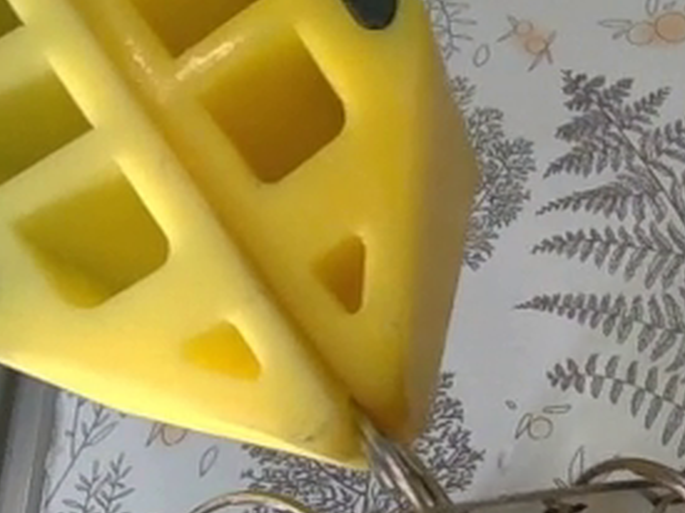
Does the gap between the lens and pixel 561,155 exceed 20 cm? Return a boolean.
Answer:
true
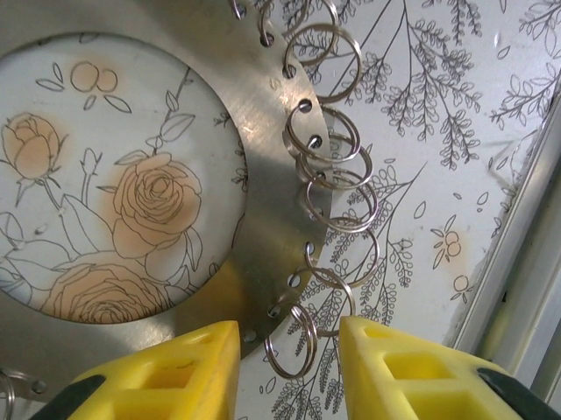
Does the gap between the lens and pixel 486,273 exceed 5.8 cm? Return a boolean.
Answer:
true
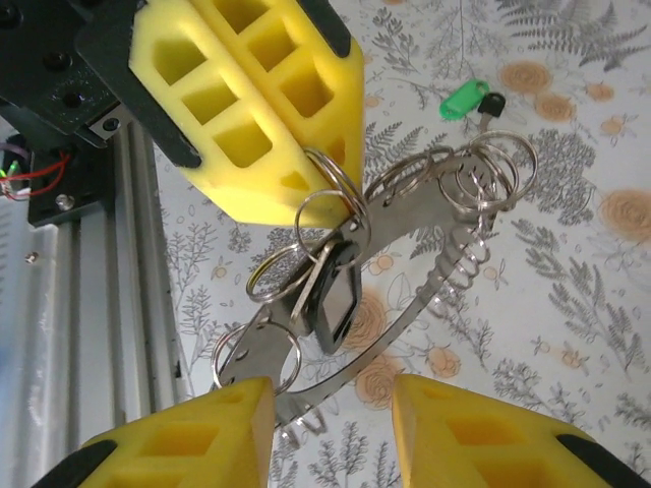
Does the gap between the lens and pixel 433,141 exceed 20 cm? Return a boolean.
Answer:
true
